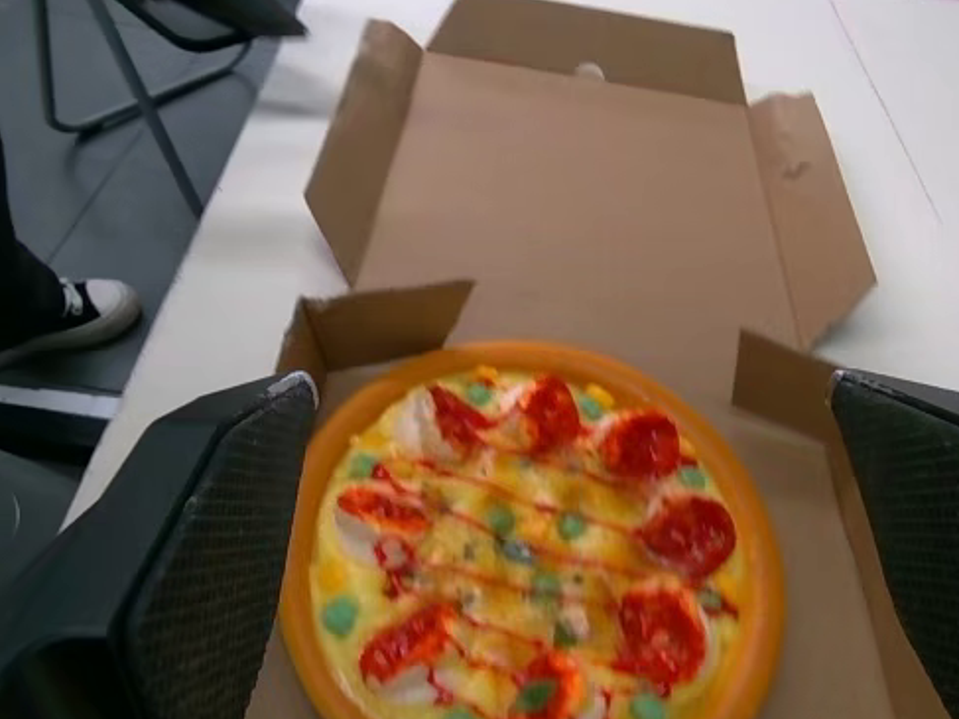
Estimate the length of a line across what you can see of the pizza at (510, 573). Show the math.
True size ≈ 14.8 cm
Edges: (310, 587), (754, 557)
Size in pixels = sqrt((754 - 310)^2 + (587 - 557)^2) = 445 px
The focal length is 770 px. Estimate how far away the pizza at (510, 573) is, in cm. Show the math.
Depth = focal length * true size / size in pixels = 770 * 14.8 / 445 = 25.6 cm
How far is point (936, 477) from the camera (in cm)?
7.9
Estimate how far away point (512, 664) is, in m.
0.228
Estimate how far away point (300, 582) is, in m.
0.241
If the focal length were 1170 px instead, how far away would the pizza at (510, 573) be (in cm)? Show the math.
Depth = focal length * true size / size in pixels = 1170 * 14.8 / 445 = 38.9 cm
